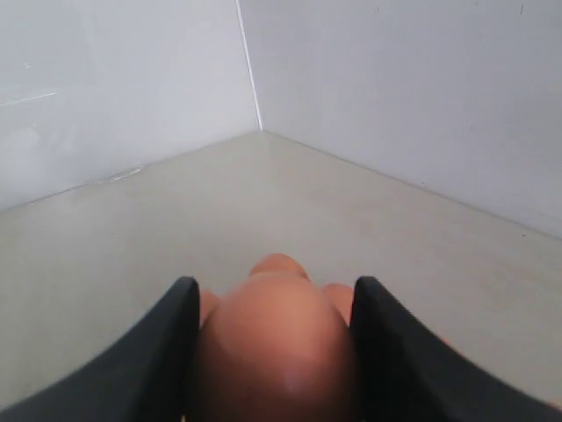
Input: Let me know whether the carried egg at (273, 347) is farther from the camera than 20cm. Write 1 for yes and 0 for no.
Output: 0
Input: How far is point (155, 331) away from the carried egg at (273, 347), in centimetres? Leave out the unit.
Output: 2.4
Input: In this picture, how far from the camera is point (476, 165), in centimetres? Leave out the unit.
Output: 40.3
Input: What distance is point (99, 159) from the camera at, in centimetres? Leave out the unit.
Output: 67.6
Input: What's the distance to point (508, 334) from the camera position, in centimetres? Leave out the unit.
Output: 26.4
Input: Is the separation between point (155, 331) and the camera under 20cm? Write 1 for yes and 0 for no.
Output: 1
